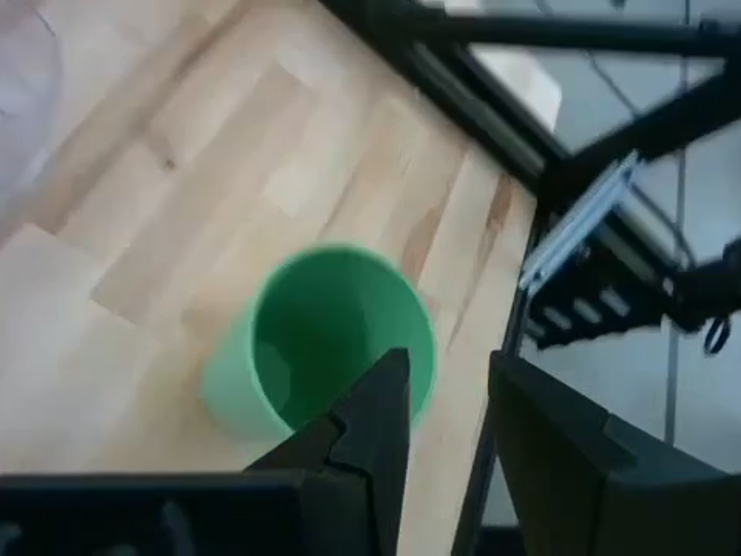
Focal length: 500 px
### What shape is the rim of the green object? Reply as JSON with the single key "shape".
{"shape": "round"}

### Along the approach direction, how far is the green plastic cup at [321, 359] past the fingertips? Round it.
7 inches.

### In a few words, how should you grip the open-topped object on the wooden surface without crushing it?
Gently, by the rim or sides

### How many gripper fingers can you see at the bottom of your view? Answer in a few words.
Two fingers

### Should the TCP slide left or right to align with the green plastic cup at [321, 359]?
Left.

